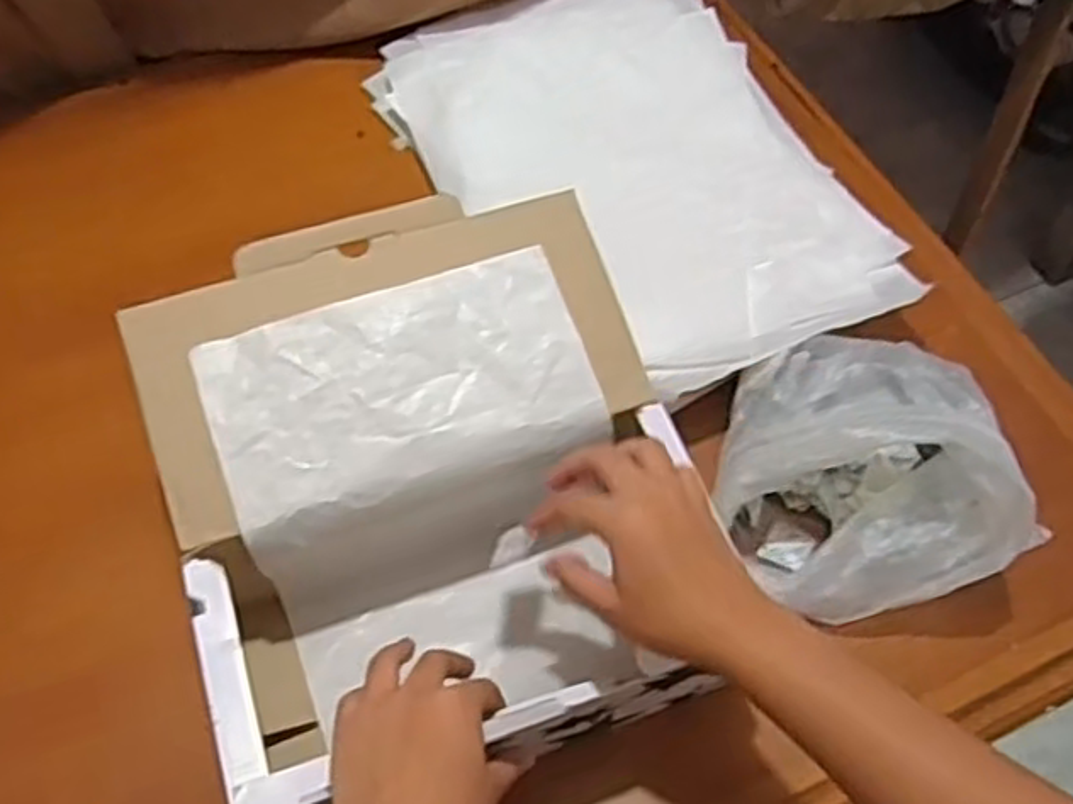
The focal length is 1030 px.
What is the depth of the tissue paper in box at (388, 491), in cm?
61.0
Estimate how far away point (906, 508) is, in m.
0.581
